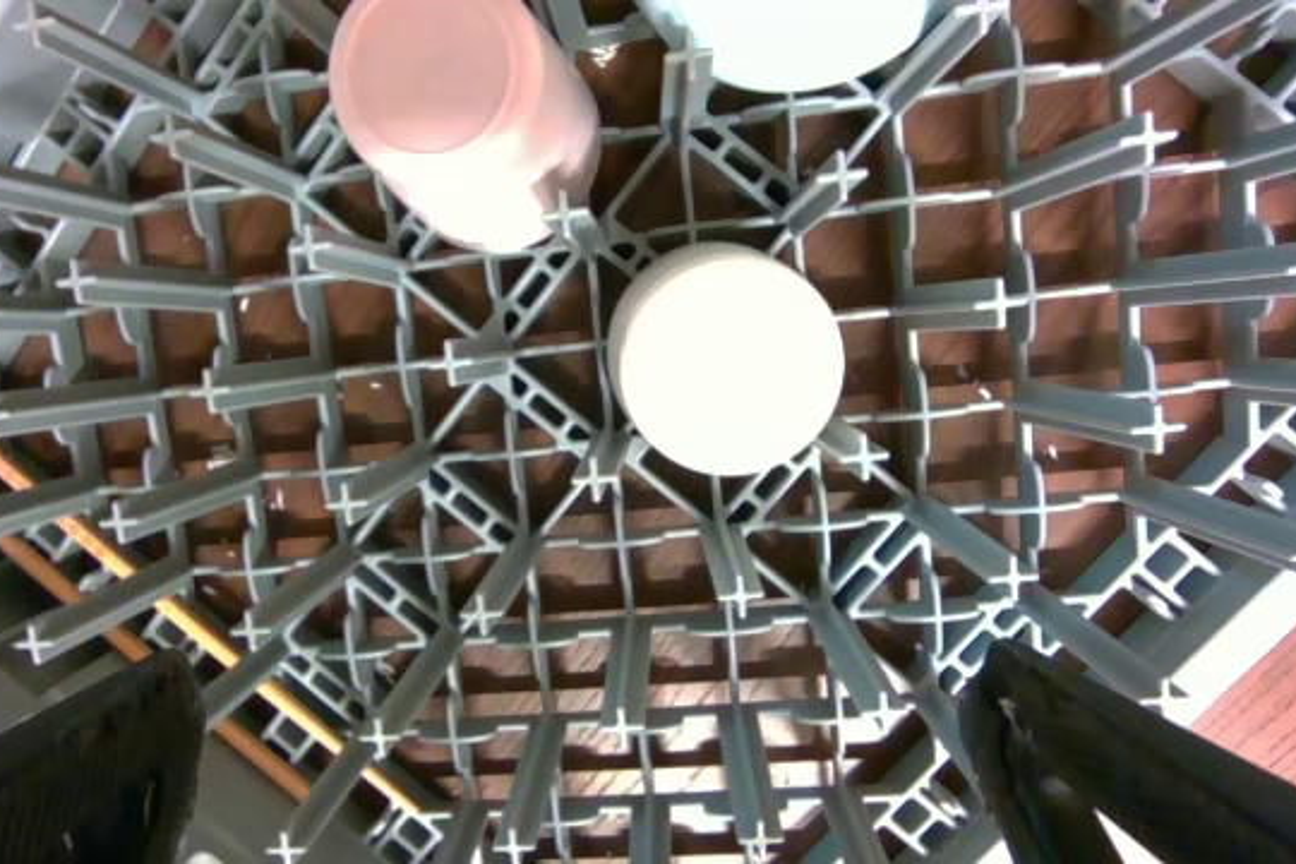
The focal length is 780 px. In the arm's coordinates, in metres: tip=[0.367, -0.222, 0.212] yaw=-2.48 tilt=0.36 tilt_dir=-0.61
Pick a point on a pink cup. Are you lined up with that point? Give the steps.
Pink cup: pixel (469, 116)
Spot straight below the gripper: (634, 474)
Gap right in the picture: about -0.039 m
Gap up in the picture: about 0.104 m
Picture right, in the arm's axes = (cos(yaw), sin(yaw)) = (cos(-2.48), sin(-2.48)) = (-0.789, -0.614)
Picture up, in the arm's axes = (-sin(yaw), cos(yaw)) = (0.614, -0.789)
Move = gap right * picture right + gap up * picture up = -0.039 * (-0.789, -0.614) + 0.104 * (0.614, -0.789) = (0.095, -0.058) m
New position = tip + move = (0.367, -0.222) + (0.095, -0.058) = (0.462, -0.280) m
Distance to move = sqrt(0.095^2 + (-0.058)^2) = 0.111 m
Lined up (within 0.02 m)? 0.111 >= 0.02, so no
